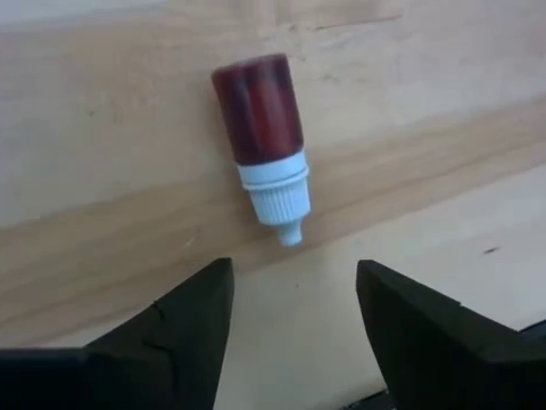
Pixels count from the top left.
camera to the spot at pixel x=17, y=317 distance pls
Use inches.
3.5
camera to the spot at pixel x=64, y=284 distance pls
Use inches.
3.5
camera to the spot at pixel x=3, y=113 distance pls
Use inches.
3.1
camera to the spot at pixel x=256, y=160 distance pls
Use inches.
3.4
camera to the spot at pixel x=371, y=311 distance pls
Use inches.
3.7
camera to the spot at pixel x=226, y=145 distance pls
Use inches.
3.7
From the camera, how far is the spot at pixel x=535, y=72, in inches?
4.8
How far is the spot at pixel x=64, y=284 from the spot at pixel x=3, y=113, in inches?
1.7
